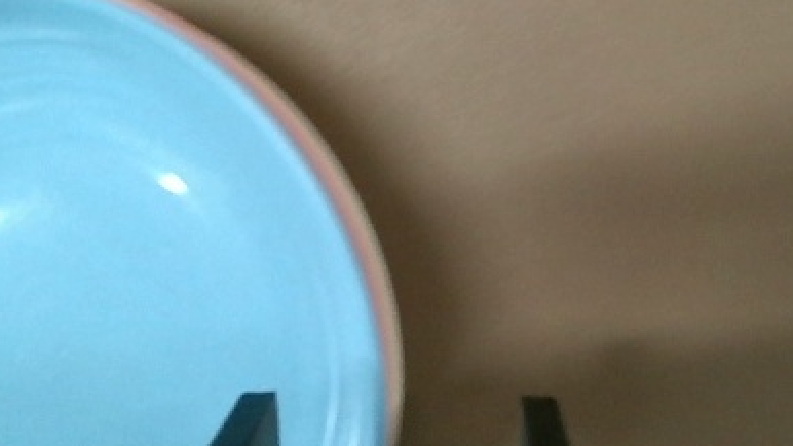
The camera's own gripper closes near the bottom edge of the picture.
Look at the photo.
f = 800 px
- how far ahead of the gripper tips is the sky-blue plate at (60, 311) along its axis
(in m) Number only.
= 0.074
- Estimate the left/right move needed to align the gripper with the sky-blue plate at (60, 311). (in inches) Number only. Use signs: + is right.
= -4.2
